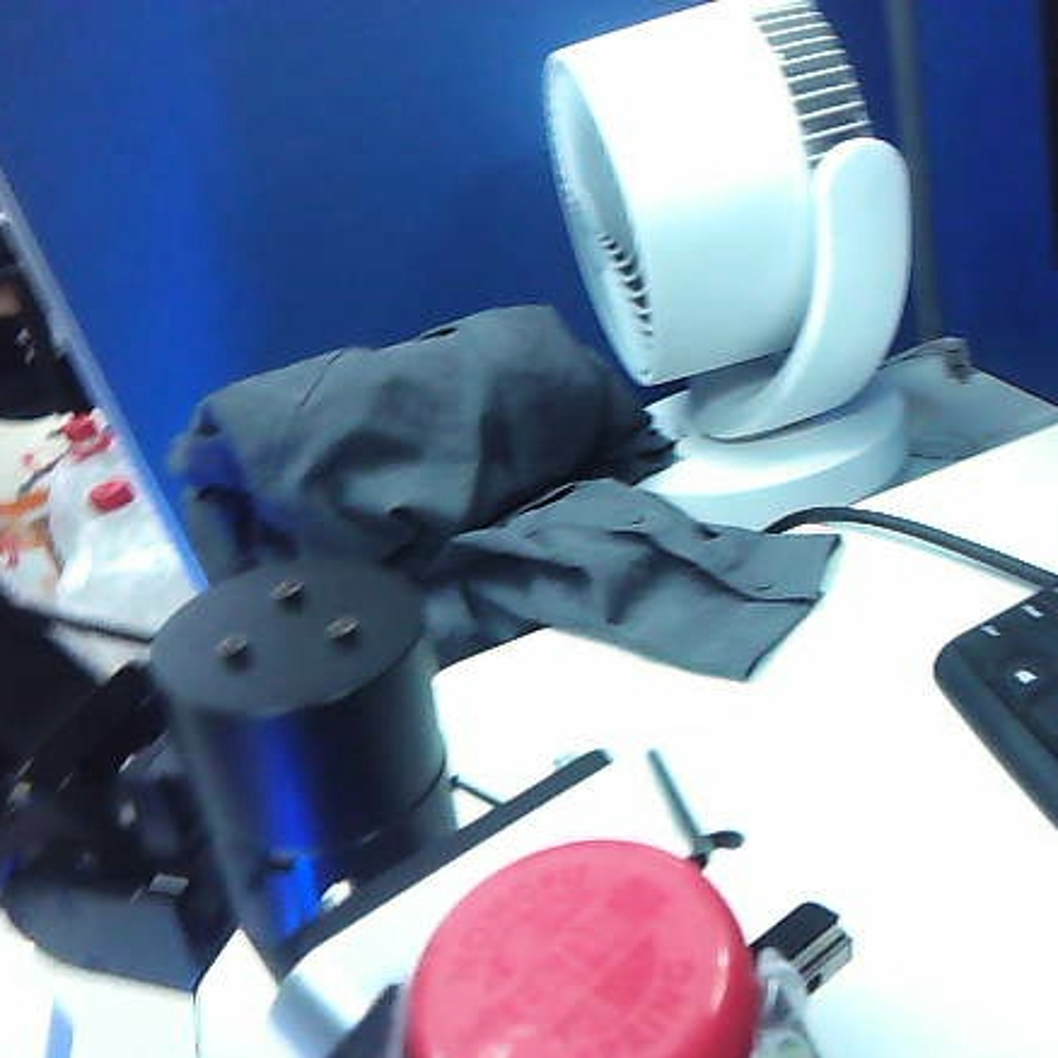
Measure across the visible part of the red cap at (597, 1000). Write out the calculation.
Physical span ≈ 2.9 cm
Edges: (411, 1000), (757, 1000)
Span in pixels = 757 − 411 = 346 px
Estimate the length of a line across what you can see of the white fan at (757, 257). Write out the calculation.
Physical span ≈ 20.2 cm
Edges: (595, 304), (909, 215)
Span in pixels = √((909 − 595)² + (304 − 215)²) = 326 px
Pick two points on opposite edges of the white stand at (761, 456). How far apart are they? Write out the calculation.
Physical span ≈ 14.6 cm
Edges: (673, 464), (904, 444)
Span in pixels = √((904 − 673)² + (464 − 444)²) = 232 px
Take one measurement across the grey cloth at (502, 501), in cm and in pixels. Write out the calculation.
Physical span ≈ 19.3 cm
Edges: (497, 641), (511, 310)
Span in pixels = √((511 − 497)² + (641 − 310)²) = 331 px
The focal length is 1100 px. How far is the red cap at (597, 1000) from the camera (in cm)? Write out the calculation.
Depth = focal length × physical span / span in pixels = 1100 × 2.9 / 346 = 9.2 cm
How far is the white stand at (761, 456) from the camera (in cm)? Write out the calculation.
Depth = focal length × physical span / span in pixels = 1100 × 14.6 / 232 = 69.2 cm
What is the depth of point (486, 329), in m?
0.613
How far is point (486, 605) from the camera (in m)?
0.582
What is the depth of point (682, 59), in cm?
57.3
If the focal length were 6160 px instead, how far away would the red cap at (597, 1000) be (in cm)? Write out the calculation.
Depth = focal length × physical span / span in pixels = 6160 × 2.9 / 346 = 51.6 cm
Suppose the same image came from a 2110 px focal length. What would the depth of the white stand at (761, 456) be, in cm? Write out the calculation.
Depth = focal length × physical span / span in pixels = 2110 × 14.6 / 232 = 132.8 cm
